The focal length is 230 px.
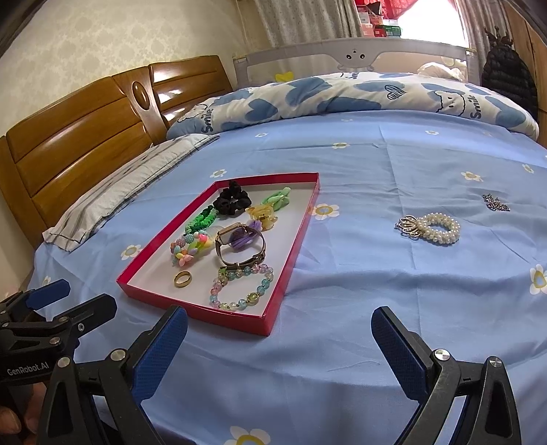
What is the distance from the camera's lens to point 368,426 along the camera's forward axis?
0.297 ft

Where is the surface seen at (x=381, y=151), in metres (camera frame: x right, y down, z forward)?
(0.247, -0.169, 0.464)

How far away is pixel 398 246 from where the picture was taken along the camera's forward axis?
0.741 feet

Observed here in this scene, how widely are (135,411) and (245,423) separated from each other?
0.395ft

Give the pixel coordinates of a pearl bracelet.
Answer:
[431, 228]

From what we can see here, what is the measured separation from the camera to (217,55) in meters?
1.490

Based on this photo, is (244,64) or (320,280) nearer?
(320,280)

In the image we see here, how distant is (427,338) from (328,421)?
9.9 cm

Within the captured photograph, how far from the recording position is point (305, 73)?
144.1 cm

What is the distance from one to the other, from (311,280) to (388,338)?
0.131 metres

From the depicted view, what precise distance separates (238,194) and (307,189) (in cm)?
11.9

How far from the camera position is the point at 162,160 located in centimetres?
72.9

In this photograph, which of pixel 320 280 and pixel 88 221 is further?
pixel 88 221

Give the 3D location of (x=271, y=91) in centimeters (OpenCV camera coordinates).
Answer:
(-1.3, -60.9, 92.5)

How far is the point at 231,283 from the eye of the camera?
0.229 meters

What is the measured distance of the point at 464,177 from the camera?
12.58 inches

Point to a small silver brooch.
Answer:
(495, 203)

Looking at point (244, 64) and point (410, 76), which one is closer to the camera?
point (410, 76)

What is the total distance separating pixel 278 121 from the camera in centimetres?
94.1

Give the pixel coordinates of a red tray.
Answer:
[295, 247]
